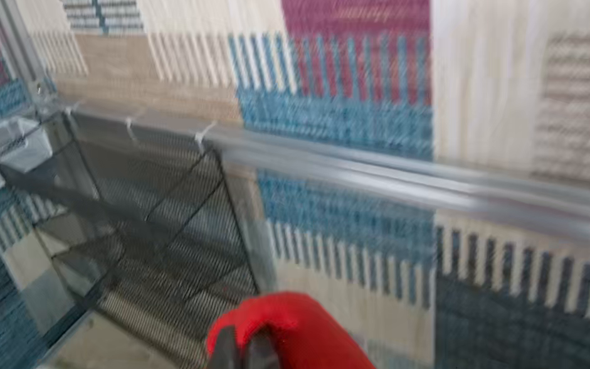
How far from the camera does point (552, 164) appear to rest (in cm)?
37.1

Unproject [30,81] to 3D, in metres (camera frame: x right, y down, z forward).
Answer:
(-0.459, -0.165, 0.662)

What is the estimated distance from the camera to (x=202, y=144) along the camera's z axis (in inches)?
20.08

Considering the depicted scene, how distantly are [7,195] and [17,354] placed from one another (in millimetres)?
286

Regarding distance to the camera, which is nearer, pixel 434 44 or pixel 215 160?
pixel 434 44

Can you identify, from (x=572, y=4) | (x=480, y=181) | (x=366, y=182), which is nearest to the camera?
(x=572, y=4)

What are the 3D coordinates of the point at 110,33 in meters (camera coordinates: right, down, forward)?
(-0.251, -0.190, 0.523)

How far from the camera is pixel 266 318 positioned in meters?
0.102

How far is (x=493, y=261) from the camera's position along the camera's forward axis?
1.463ft

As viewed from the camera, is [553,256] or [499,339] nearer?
[553,256]

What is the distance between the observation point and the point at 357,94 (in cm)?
40.9

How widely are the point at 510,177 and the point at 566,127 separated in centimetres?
6.0

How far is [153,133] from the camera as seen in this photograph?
21.51 inches

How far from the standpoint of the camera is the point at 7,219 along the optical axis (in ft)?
2.292

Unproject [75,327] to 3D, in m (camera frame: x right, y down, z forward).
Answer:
(-0.413, 0.245, 0.793)

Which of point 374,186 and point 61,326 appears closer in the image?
point 374,186

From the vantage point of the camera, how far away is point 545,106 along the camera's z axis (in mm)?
344

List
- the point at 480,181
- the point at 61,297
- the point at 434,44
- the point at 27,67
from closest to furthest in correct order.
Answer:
the point at 434,44
the point at 480,181
the point at 27,67
the point at 61,297

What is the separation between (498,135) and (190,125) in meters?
0.338

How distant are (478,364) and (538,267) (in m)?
0.161

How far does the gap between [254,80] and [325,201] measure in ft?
0.506

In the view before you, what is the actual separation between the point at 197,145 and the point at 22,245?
0.459m

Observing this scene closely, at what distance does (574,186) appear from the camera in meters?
0.373
